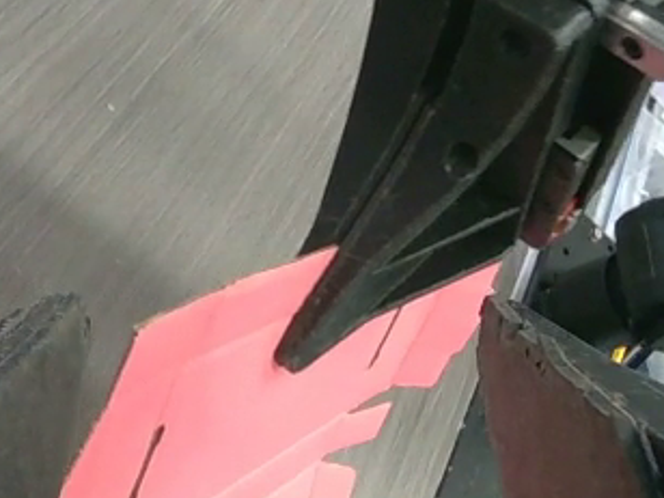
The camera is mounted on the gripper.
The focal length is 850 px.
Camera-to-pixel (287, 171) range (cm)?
53 cm

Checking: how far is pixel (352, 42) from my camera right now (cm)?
61 cm

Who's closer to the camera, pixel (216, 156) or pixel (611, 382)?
Pixel (611, 382)

